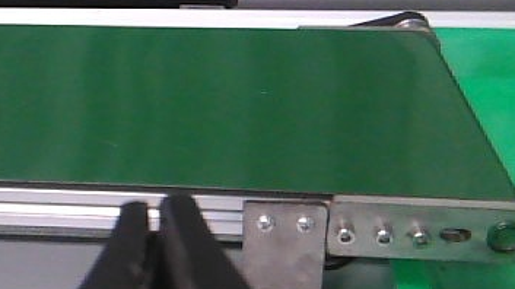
Measured along the approach axis, the fingertips are short of the metal bracket located at x=283, y=231 by 139 millimetres.
To center on the metal bracket located at x=283, y=231, the arm must translate right.
